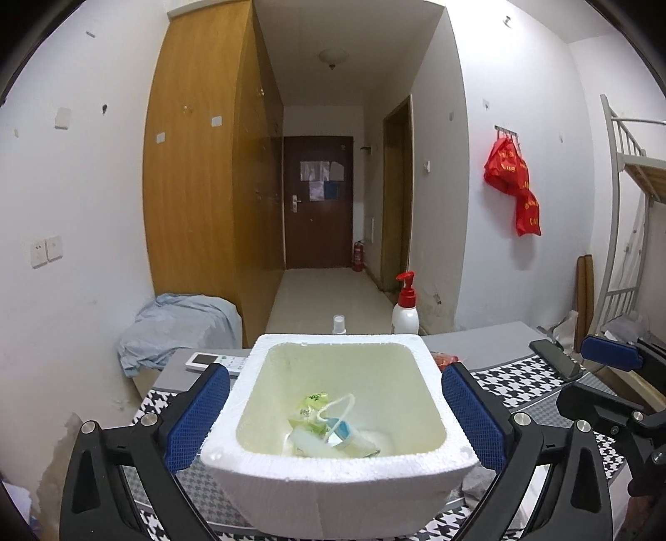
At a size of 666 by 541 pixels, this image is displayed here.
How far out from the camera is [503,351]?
48.4cm

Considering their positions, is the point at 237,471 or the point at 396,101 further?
the point at 396,101

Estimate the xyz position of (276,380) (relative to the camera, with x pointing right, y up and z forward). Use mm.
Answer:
(-63, -97, 256)

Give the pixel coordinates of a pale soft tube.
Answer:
(310, 443)

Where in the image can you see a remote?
(212,360)

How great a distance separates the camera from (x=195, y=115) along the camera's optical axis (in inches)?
39.34

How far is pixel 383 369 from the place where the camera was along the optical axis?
0.268 metres

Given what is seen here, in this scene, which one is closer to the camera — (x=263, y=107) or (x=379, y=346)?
(x=379, y=346)

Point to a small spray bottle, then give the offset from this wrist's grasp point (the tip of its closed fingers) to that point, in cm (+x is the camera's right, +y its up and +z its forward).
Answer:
(339, 325), offset (0.8, -2.0, 26.2)

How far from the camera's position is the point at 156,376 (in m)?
0.902

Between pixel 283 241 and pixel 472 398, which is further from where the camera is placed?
pixel 283 241

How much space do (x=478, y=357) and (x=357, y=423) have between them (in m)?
0.336

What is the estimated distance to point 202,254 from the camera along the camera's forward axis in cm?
127.6

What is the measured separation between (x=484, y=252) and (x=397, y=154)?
168.3 centimetres

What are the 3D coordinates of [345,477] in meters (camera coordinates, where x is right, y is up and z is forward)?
(0.006, -0.105, 0.116)

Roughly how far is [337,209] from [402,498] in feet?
12.584

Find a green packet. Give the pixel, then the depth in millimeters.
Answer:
(312, 404), 256 millimeters

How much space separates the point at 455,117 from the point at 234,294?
1694mm

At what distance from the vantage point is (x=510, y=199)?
3.993 feet

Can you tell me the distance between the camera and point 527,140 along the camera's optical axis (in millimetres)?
1091

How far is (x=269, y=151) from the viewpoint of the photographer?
2.272 metres
